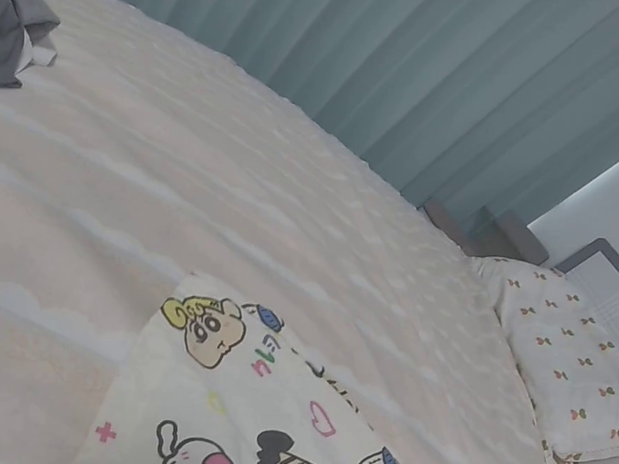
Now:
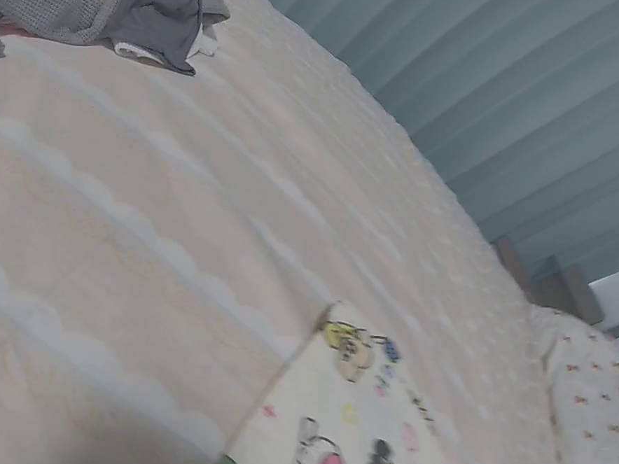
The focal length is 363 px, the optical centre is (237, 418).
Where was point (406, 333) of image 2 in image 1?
[304, 301]
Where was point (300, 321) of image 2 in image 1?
[134, 310]
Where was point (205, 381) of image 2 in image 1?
out of view
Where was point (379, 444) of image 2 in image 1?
[270, 437]
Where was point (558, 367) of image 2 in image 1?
[512, 312]
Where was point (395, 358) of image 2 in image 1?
[278, 326]
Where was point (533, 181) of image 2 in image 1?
[445, 136]
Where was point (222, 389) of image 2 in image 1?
[12, 414]
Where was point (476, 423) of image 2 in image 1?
[423, 386]
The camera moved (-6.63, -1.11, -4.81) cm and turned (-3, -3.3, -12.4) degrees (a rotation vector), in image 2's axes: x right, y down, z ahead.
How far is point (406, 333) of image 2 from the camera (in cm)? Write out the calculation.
In image 1: (304, 301)
Lens distortion: too large to triangulate
Depth: about 30.9 cm
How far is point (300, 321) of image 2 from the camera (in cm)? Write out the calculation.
In image 1: (134, 310)
Lens distortion: small
Corrected for the turn = (134, 310) rotated by (3, 3.3, 12.4) degrees = (182, 273)
Shift in x = 182 - 300 = -118 px
Pixels from centre = 182 - 237 = -55 px
Depth = (focal length * move right - pixels from centre * move ahead) / shift = (363 * (-6.63) - (-55) * (-4.81)) / (-118) = (-2406.69 - 264.55) / (-118) = -2671.24 / (-118) = 22.6 cm
